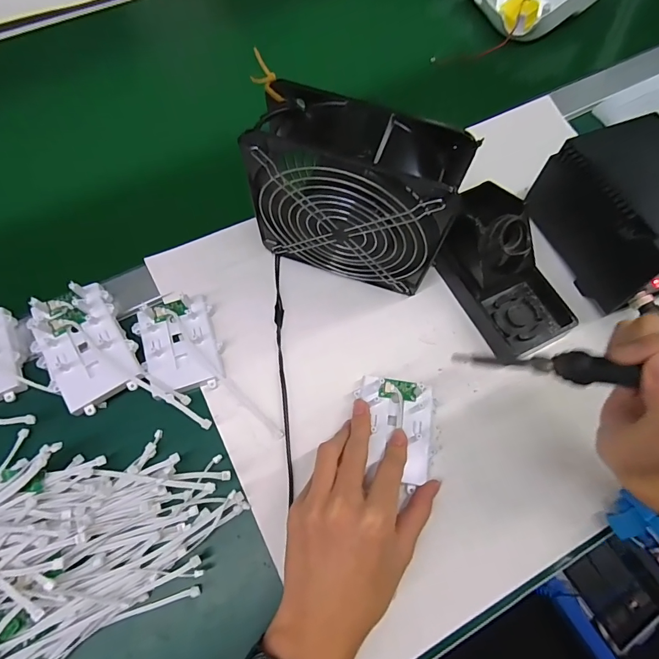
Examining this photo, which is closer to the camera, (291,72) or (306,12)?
(306,12)

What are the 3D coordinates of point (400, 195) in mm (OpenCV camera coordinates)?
(46, -87, 267)

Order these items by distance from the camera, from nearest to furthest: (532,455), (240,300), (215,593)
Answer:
(215,593), (532,455), (240,300)

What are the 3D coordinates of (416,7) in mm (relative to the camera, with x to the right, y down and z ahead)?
(128, -476, 607)

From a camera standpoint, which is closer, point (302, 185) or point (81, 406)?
point (302, 185)

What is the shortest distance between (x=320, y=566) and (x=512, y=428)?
0.632ft

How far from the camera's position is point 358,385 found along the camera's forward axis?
35.4 cm

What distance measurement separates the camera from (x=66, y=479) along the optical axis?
30.9 centimetres

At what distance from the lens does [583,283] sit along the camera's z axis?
1.252 ft

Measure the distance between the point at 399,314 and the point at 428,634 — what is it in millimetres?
249

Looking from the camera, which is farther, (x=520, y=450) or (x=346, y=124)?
(x=520, y=450)

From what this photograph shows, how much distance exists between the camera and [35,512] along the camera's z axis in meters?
0.29

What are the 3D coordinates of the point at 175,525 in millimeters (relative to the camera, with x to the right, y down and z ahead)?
(-116, 147, 307)

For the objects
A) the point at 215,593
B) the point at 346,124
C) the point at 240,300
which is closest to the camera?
the point at 346,124

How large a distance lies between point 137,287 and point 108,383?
0.12 metres

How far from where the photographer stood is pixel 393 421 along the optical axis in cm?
33.7

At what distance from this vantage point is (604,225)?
1.129 feet

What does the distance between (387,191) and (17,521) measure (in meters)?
0.34

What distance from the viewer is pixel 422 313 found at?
1.254ft

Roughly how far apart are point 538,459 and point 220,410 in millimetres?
264

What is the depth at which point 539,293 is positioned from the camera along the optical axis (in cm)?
37.7

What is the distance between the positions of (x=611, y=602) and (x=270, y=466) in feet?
2.15

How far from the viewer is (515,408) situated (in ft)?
1.13
